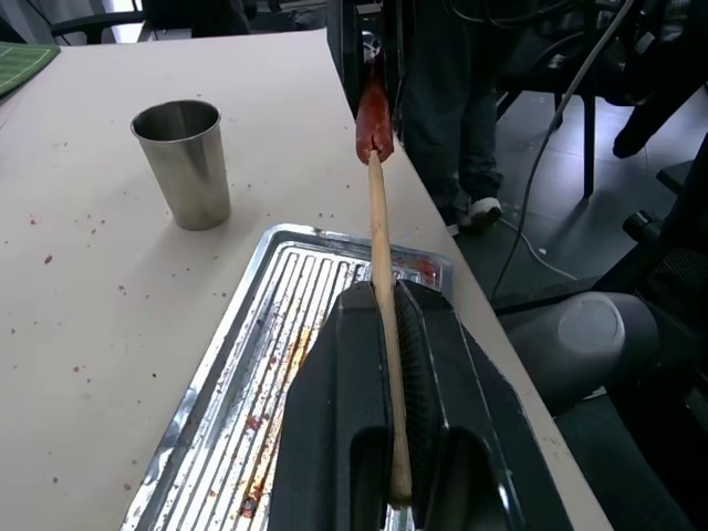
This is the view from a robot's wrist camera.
- measured depth of pixel (198, 450): 20.9 centimeters
- pixel (198, 450) to pixel (137, 326) dist: 9.7 centimeters
- pixel (211, 330) camera depth: 26.3 centimeters
- nearer to lens (pixel (654, 282) / pixel (185, 392)): Pixel (185, 392)
- distance from camera to pixel (459, 300): 27.4 centimeters
- sensor-to-pixel (183, 211) distance: 32.5 centimeters
- pixel (137, 326) camera depth: 26.8 centimeters
